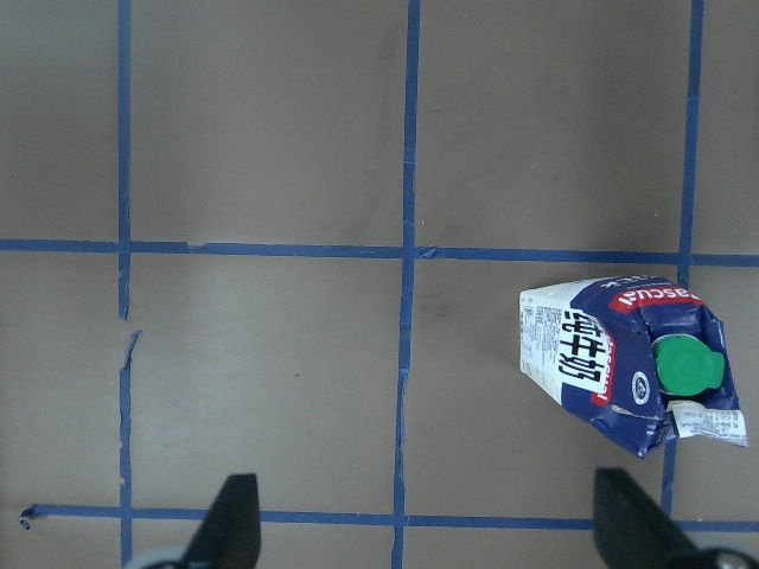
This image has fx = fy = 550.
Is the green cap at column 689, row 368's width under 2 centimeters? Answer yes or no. no
